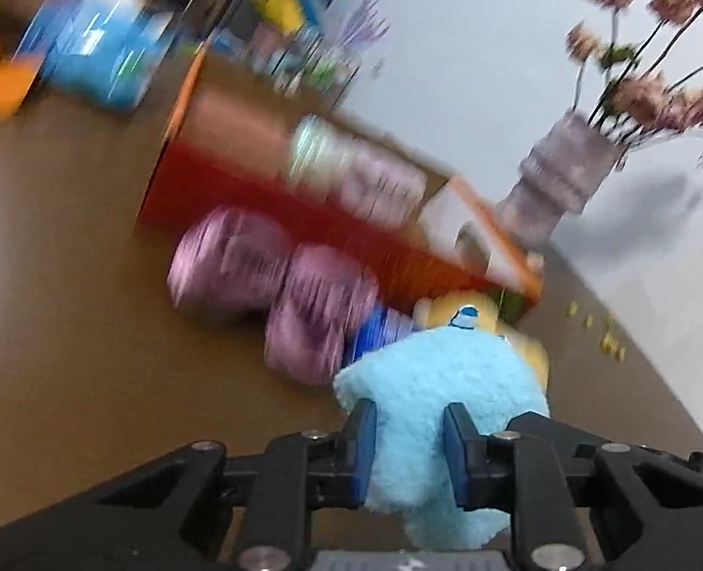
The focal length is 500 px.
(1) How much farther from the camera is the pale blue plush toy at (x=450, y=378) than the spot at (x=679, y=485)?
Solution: Approximately 0.082m.
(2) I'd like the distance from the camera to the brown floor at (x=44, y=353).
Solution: Approximately 0.196m.
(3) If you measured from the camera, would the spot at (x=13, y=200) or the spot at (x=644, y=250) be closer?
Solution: The spot at (x=13, y=200).
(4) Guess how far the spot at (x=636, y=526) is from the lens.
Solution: Approximately 0.062m.
